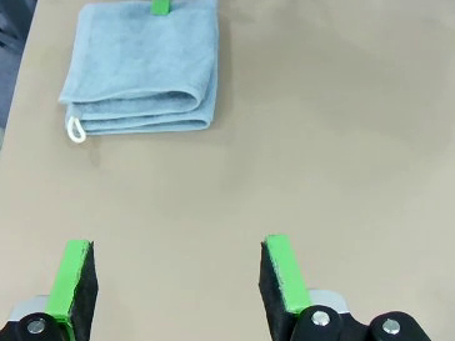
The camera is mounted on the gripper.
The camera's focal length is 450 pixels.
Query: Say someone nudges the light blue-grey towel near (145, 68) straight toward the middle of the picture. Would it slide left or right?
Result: Right
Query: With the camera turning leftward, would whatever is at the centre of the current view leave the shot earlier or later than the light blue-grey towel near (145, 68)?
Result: Earlier
